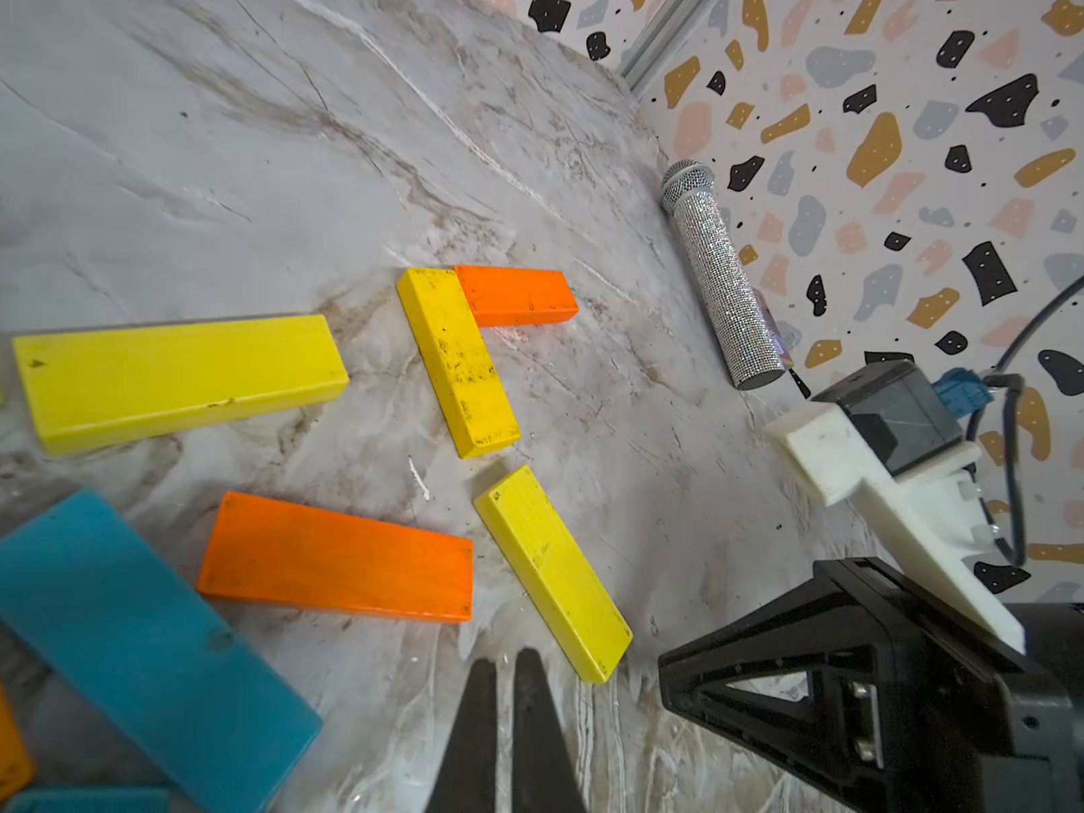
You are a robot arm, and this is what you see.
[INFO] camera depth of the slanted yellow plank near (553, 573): 19.7 centimeters
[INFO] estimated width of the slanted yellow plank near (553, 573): 3.2 centimeters
